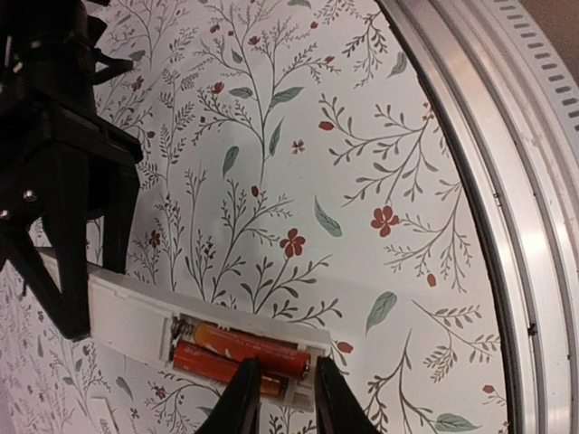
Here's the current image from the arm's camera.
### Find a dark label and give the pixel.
I can't answer that: there isn't a dark label in the photo.

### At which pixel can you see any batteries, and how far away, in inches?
240,348, 4.0 inches

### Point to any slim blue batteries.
I can't spot any slim blue batteries.

